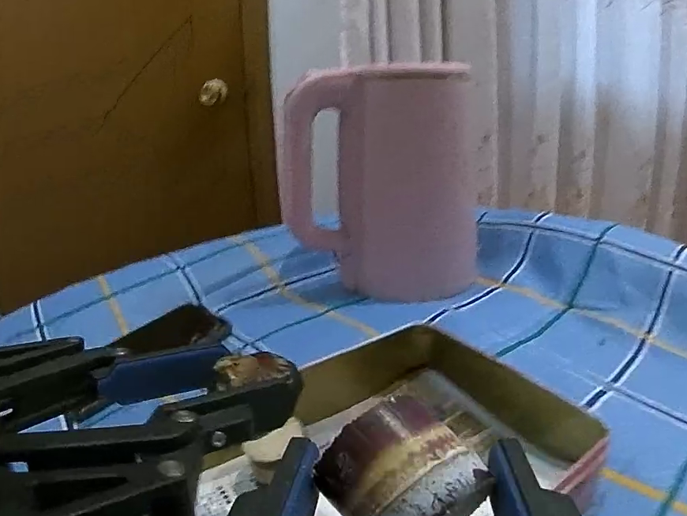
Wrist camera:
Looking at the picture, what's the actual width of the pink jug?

17.0 centimetres

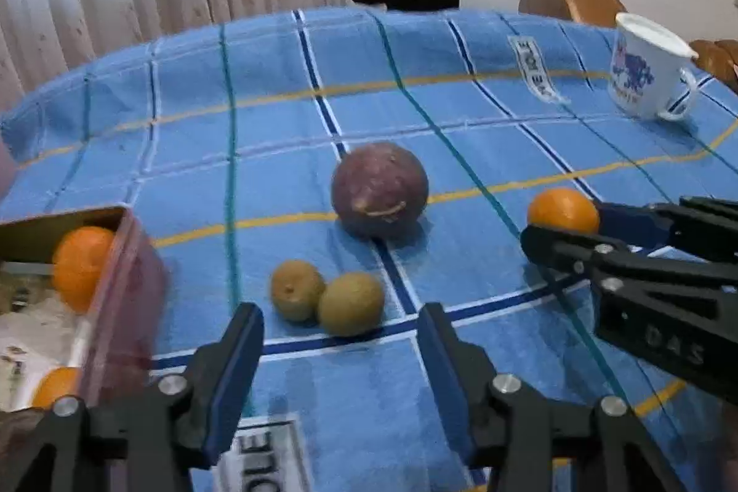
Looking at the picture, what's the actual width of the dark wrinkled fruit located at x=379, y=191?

4.8 centimetres

